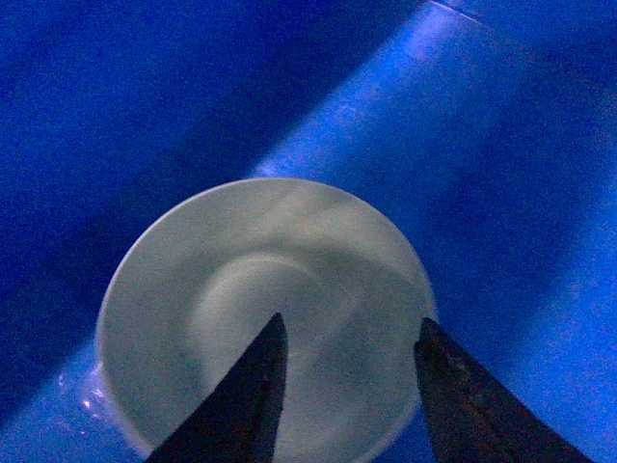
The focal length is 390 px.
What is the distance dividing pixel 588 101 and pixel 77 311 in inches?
12.84

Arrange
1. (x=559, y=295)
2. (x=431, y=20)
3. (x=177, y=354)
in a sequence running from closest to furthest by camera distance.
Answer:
(x=177, y=354), (x=559, y=295), (x=431, y=20)

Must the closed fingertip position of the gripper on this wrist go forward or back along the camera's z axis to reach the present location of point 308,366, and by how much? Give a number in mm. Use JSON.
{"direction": "forward", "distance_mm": 74}

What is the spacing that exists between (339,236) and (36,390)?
15.0cm

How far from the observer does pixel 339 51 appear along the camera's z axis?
263 mm

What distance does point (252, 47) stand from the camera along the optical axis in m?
0.243

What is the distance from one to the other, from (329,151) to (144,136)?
0.104m

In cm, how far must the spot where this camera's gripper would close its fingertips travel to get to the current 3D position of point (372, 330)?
8.0

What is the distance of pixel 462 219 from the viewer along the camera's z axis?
0.707ft

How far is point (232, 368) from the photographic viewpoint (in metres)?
0.079

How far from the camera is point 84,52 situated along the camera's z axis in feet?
0.519

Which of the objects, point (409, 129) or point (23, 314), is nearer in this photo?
point (23, 314)

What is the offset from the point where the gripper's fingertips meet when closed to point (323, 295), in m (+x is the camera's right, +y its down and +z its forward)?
(-0.005, 0.004, 0.087)

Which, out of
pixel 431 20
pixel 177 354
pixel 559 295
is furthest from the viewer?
pixel 431 20

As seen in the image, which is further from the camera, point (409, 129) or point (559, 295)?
point (409, 129)

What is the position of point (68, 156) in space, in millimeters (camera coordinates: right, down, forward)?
(-116, -39, 180)

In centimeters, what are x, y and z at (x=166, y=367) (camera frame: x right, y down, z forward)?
(-6.4, 5.5, 16.5)

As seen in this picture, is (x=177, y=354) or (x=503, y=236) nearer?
(x=177, y=354)

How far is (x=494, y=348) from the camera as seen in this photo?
18.8cm

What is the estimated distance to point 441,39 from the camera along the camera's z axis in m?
0.273

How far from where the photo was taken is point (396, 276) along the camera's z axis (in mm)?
147

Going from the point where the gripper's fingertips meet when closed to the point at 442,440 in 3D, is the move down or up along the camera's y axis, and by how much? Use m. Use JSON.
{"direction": "down", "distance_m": 0.021}

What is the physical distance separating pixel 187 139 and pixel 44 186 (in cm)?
7.8

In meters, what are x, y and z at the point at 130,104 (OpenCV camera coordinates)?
(-0.093, -0.068, 0.193)

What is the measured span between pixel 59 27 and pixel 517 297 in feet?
0.771

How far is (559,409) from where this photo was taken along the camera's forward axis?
0.178 metres

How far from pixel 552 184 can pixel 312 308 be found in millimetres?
162
